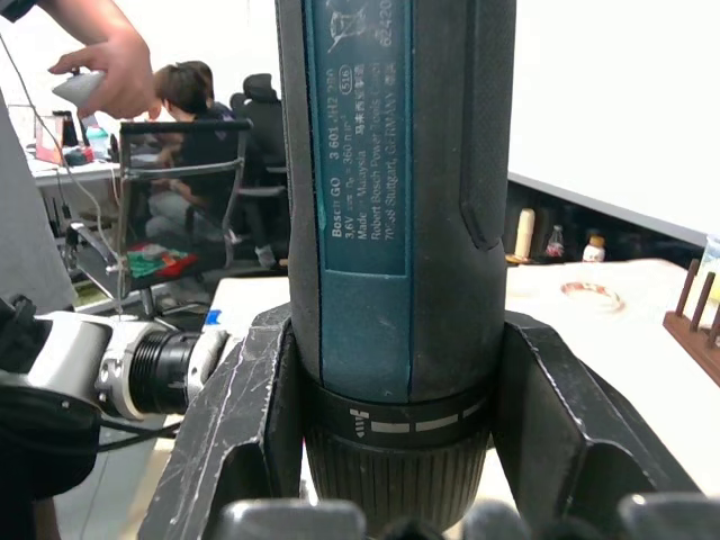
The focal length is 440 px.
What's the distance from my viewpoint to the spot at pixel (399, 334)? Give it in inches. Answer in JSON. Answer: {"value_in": 2.6}
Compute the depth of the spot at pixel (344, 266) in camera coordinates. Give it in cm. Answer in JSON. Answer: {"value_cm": 6.6}
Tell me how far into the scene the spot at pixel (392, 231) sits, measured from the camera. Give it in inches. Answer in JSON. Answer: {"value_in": 2.5}
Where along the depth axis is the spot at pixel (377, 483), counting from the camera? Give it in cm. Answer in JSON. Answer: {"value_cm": 7.6}
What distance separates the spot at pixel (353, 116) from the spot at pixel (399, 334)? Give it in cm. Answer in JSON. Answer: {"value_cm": 3.2}
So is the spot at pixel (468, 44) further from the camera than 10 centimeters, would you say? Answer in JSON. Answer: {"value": false}
